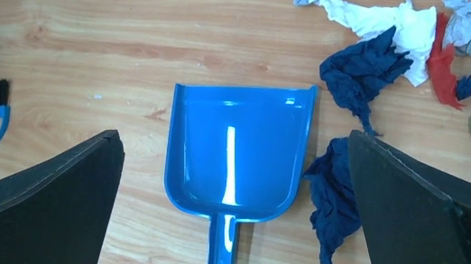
<question>Should the robot shift its gripper right or left to close the space between the gripper and the blue dustpan?</question>
<answer>right</answer>
<question>If the gripper were moved 2.1 inches forward, would its fingertips stop short of the blue dustpan? Write 1 for yes and 0 for no.</question>
<answer>1</answer>
